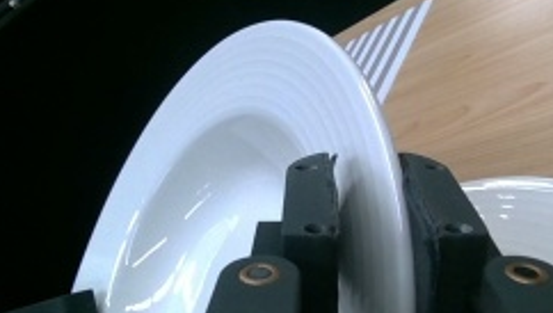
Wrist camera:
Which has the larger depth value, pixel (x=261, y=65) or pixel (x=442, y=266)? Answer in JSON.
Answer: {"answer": "pixel (x=261, y=65)"}
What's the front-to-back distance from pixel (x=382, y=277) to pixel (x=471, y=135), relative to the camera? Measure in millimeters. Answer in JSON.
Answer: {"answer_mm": 208}
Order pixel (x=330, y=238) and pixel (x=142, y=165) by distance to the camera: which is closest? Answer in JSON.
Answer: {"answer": "pixel (x=330, y=238)"}
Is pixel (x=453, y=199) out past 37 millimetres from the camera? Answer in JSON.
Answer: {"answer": true}
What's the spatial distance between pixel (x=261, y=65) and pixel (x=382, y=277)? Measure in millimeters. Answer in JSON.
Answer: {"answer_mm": 107}
